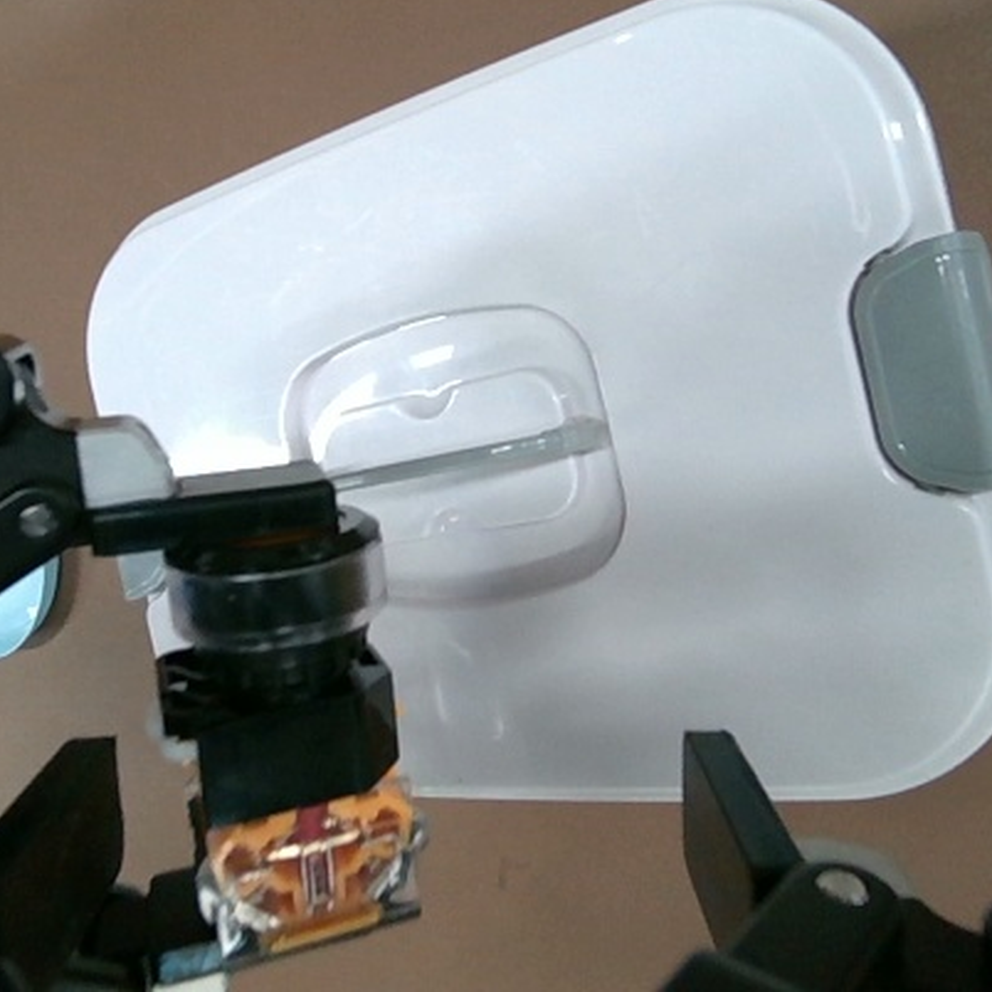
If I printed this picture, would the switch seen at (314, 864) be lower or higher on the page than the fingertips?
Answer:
Lower
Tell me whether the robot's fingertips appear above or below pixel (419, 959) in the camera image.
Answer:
Above
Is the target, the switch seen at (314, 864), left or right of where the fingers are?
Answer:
Left
